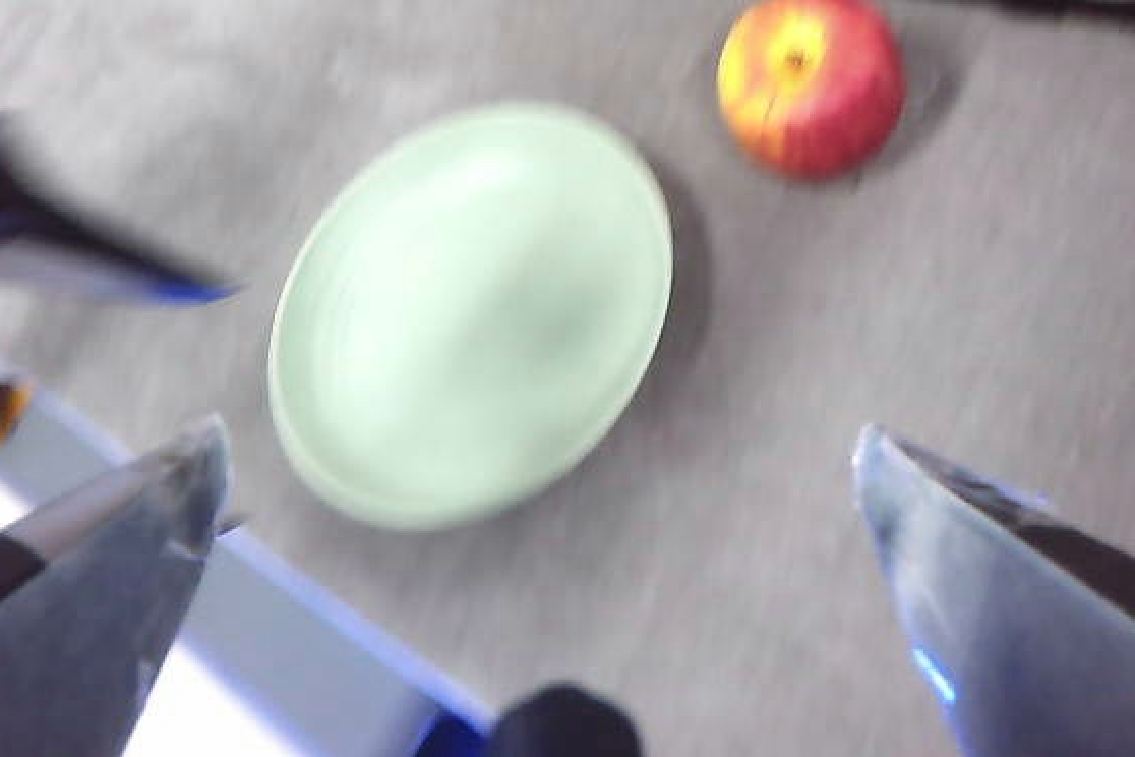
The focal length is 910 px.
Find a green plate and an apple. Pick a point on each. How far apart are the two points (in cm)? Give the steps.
Green plate: pixel (472, 308), depth ≈ 43.8 cm
Apple: pixel (810, 68), depth ≈ 35.0 cm
Gap across the image ≈ 16.6 cm
Depth gap = 43.8 - 35.0 = 8.8 cm
Distance = √(gap across the image² + depth gap²) = √(16.6² + 8.8²) = 18.8 cm
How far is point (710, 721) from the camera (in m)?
0.318
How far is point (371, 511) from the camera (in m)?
0.401
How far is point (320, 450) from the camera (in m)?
0.427
